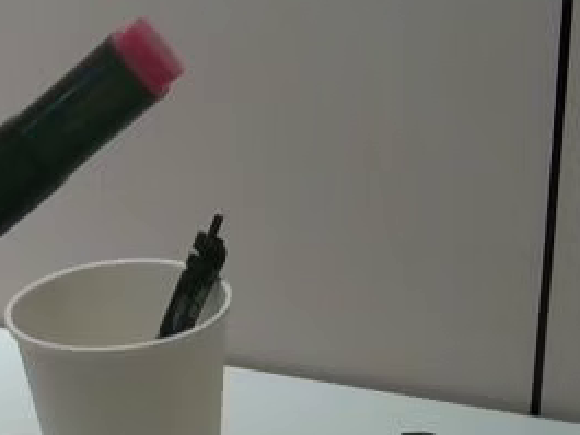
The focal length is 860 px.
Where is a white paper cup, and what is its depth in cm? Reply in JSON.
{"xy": [128, 403], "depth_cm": 30.8}
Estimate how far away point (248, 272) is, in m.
0.498
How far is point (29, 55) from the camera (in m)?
0.511
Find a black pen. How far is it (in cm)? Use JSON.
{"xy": [206, 261], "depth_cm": 34.6}
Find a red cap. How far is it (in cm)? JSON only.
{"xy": [152, 60], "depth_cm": 13.9}
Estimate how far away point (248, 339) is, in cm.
51.6
